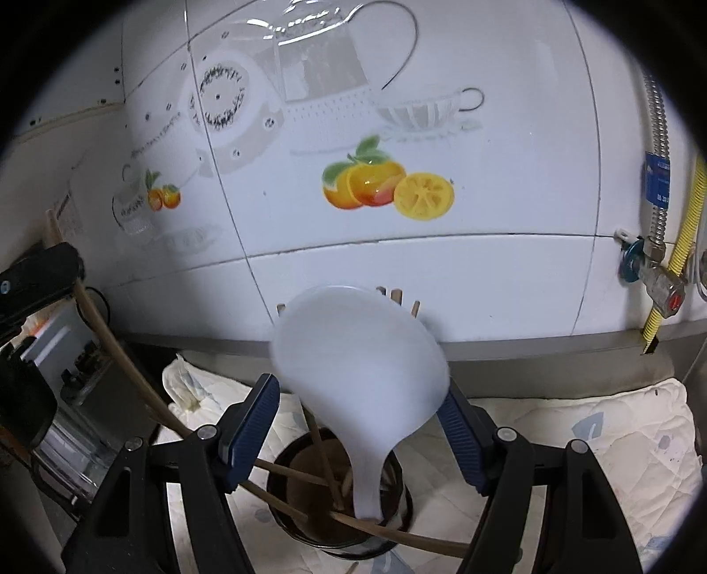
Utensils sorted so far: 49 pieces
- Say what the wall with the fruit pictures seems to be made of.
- It seems to be made of glazed ceramic tiles.
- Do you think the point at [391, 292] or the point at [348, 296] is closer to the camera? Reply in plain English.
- In the depth comparison of the point at [391, 292] and the point at [348, 296], the closer one is the point at [348, 296].
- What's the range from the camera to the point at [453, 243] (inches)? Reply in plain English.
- From where the picture was taken, the point at [453, 243] is about 7.9 inches away.
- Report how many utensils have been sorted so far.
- 49 pieces have been sorted so far.
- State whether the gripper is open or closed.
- The gripper is open, with its two fingers spread apart.
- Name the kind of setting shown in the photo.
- A kitchen counter area
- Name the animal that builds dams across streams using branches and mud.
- The beaver
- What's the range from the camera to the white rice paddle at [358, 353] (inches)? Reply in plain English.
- The range from the camera to the white rice paddle at [358, 353] is 4.1 inches.
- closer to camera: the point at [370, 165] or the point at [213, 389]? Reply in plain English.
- Between the point at [370, 165] and the point at [213, 389], the one that comes first in depth is the point at [370, 165].
